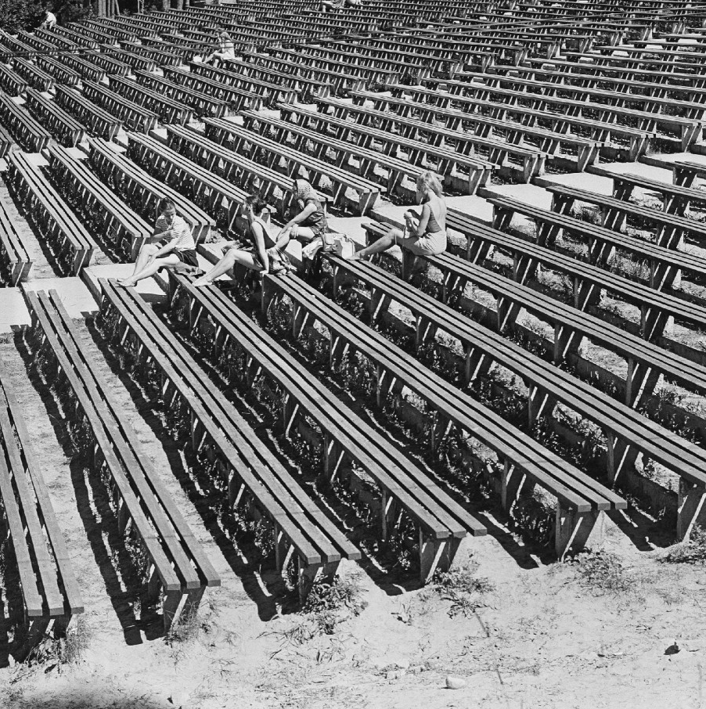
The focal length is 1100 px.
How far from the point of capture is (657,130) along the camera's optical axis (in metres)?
16.6

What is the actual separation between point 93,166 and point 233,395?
1023cm

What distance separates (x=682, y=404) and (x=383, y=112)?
464 inches

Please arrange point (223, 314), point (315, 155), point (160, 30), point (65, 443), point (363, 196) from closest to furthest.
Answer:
point (65, 443) → point (223, 314) → point (363, 196) → point (315, 155) → point (160, 30)

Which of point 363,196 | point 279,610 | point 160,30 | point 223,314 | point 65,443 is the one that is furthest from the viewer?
point 160,30

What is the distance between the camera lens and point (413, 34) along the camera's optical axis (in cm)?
2823

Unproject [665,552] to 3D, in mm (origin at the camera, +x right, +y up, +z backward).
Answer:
(1758, -1111, -6197)

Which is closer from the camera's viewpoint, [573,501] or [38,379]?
[573,501]

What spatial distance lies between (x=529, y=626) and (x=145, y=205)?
34.4 ft

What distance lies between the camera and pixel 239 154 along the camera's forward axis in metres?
17.8

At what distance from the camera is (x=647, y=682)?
505 centimetres

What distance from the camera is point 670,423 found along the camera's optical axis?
7.49m

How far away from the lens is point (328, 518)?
21.3 feet

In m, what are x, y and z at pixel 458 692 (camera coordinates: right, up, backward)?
(0.49, -1.56, -5.09)

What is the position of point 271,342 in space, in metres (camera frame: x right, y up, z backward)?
(-0.66, 0.10, -8.92)

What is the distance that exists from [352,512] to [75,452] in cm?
220

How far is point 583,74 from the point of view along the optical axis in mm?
19806

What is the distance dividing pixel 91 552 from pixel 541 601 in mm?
2667

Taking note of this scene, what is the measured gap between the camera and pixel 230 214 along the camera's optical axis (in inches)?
545

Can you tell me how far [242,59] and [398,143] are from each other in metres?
13.6

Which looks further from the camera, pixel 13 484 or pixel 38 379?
pixel 38 379

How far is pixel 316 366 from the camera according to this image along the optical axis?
9155mm

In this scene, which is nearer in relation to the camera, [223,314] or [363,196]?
[223,314]
